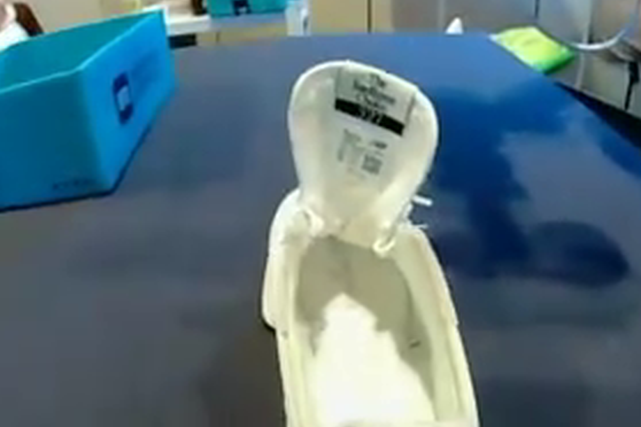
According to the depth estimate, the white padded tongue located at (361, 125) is 21.8 cm from the camera.
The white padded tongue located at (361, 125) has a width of 6.7 cm.
